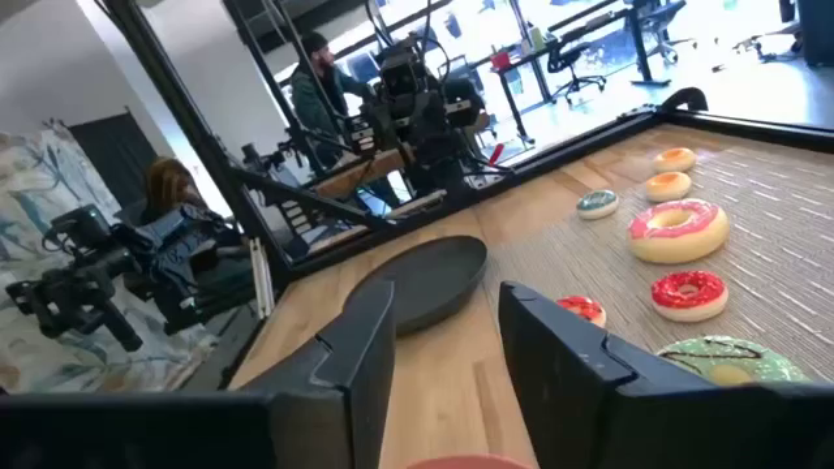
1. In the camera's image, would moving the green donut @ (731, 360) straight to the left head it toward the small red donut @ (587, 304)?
yes
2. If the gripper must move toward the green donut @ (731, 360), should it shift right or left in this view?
right
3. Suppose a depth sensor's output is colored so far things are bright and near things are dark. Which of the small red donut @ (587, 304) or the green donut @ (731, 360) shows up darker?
the green donut
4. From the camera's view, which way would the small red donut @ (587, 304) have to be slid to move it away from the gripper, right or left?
right
